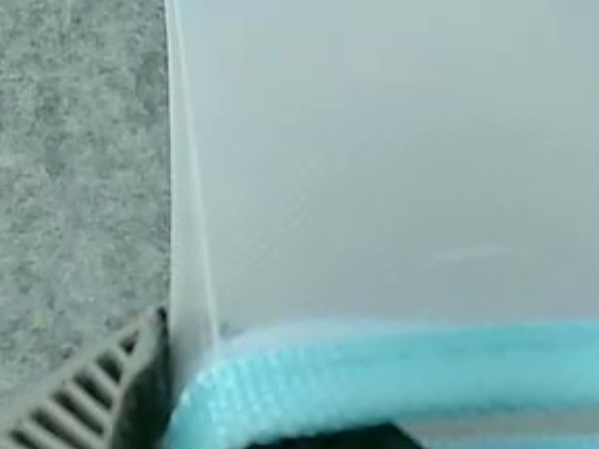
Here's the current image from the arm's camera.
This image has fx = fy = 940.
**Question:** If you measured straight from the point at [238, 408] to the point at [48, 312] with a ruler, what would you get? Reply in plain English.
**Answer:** Measured in 3D, the distance from the point at [238, 408] to the point at [48, 312] is 4.5 inches.

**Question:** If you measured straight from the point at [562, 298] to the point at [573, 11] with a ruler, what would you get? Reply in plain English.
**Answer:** Measured in 3D, the distance from the point at [562, 298] to the point at [573, 11] is 3.0 inches.

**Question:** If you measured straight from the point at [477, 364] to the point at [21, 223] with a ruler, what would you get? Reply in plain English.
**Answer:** Measured in 3D, the distance from the point at [477, 364] to the point at [21, 223] is 5.4 inches.

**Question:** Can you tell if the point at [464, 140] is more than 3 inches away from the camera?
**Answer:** Yep.

